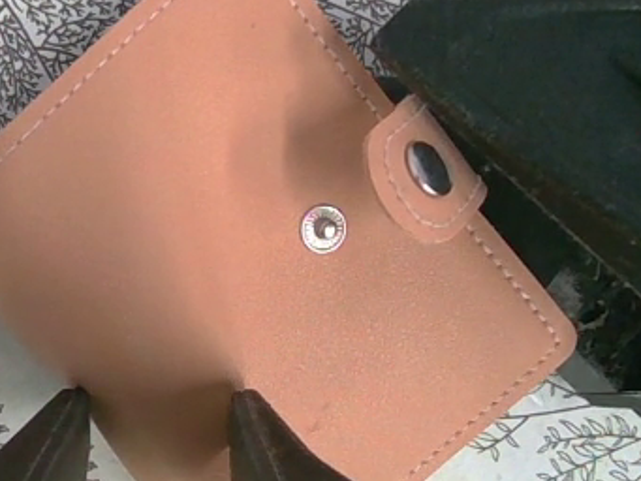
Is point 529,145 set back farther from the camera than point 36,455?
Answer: yes
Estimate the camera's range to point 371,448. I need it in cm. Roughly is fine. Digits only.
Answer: 16
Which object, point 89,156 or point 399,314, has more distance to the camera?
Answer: point 399,314
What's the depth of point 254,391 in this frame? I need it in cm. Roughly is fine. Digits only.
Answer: 14
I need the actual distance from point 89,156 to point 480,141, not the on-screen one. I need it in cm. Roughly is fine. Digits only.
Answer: 6
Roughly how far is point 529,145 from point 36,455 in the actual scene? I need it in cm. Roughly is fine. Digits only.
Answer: 9
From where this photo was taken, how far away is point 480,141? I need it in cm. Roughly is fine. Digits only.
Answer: 13
